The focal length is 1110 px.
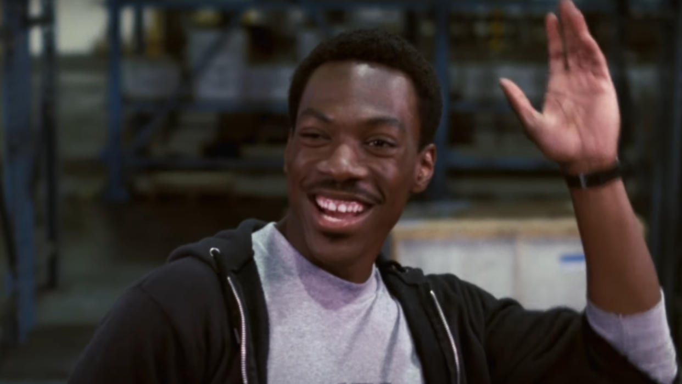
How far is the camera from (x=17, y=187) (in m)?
6.88

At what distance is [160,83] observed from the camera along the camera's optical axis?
11.1 meters

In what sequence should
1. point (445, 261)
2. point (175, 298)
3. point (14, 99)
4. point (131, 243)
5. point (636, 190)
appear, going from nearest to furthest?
point (175, 298), point (445, 261), point (14, 99), point (131, 243), point (636, 190)

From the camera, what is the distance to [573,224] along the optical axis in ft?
18.3

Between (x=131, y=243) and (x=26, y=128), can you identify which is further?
(x=131, y=243)

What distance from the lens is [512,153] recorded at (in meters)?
10.8

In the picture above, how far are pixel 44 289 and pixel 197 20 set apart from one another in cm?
721

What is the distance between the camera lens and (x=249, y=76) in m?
10.8

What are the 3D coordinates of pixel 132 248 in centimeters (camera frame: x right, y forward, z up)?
(-176, 936, -47)

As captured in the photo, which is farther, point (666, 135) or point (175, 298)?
point (666, 135)

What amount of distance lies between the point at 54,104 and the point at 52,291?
53.0 inches

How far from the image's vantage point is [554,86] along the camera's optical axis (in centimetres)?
207

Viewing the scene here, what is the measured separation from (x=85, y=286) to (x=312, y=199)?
6357 mm

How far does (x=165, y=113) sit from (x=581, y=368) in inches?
360

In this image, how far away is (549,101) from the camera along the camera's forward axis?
81.0 inches

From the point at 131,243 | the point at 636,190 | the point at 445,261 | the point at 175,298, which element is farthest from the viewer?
the point at 636,190

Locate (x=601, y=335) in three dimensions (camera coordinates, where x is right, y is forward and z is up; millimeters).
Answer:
(491, 2094, -270)

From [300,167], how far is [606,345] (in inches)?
26.3

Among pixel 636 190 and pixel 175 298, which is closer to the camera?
pixel 175 298

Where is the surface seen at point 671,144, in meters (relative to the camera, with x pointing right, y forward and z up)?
(2.08, 6.98, 0.30)

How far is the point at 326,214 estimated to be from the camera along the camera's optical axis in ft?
6.79

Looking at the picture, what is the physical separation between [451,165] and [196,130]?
2.93 m

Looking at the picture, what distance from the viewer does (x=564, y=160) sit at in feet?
6.60
